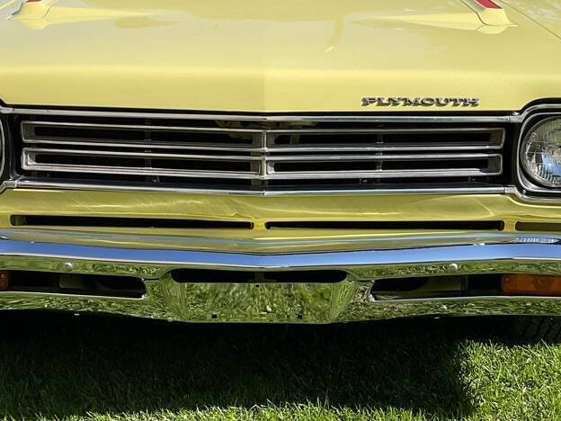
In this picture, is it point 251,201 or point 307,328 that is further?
point 307,328

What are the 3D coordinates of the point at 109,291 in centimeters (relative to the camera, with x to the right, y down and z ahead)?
(-42, 20, 203)

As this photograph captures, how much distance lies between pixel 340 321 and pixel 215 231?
1.32 feet

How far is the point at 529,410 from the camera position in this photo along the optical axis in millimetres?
2511

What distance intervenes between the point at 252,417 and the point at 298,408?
0.47 ft

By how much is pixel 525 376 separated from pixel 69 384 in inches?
57.7

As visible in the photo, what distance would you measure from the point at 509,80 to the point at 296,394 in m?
1.20

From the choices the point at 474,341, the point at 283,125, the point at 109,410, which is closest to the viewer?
the point at 283,125

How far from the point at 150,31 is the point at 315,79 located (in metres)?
0.50

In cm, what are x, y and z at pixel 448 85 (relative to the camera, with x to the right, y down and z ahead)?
(38, -29, 185)

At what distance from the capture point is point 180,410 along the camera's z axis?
2465mm

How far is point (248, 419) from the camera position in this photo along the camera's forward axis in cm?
243

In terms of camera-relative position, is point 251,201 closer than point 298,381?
Yes

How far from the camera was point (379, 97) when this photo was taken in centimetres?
183

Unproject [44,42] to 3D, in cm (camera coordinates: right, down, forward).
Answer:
(-58, -42, 200)

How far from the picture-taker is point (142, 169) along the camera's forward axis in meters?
1.90

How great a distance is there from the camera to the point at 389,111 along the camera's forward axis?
6.05ft

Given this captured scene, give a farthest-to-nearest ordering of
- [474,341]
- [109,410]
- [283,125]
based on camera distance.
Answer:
[474,341], [109,410], [283,125]

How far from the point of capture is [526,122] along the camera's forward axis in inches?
75.3

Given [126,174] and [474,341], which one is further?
[474,341]

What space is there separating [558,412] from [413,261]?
935 millimetres

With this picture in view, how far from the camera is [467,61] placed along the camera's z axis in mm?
1926

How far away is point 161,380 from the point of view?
2.60m
